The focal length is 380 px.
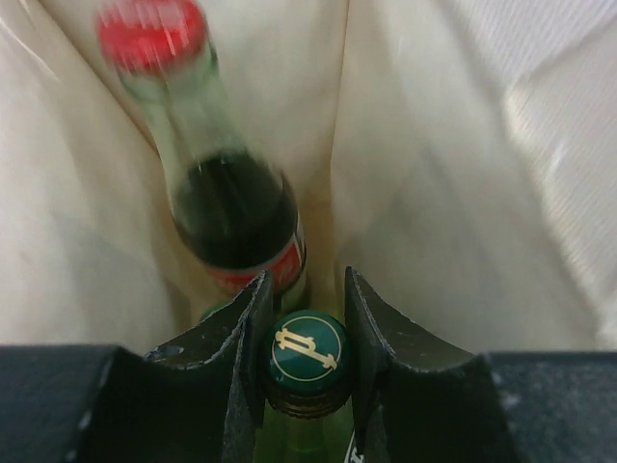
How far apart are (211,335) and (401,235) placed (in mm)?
95

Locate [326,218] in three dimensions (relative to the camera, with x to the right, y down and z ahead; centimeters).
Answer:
(0.8, -1.0, 25.0)

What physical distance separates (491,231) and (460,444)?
0.088m

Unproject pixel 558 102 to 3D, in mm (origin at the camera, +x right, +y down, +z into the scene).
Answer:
(57, -30, 87)

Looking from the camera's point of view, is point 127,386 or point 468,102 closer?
point 127,386

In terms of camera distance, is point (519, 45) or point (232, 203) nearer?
point (519, 45)

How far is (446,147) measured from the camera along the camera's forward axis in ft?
0.381

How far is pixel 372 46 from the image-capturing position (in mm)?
145

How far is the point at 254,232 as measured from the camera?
0.167 meters

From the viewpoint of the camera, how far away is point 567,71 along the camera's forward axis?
86 mm

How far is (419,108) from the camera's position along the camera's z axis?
0.408 feet

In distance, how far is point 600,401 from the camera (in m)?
0.032

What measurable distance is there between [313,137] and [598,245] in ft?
0.514

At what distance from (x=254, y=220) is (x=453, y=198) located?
8.3 centimetres

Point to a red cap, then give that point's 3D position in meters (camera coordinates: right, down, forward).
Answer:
(152, 35), at (-0.038, -0.047, 0.089)

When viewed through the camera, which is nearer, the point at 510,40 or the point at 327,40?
the point at 510,40

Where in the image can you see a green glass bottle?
(307, 352)

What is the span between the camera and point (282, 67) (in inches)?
6.23

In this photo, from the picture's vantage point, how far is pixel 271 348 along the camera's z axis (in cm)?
7.6
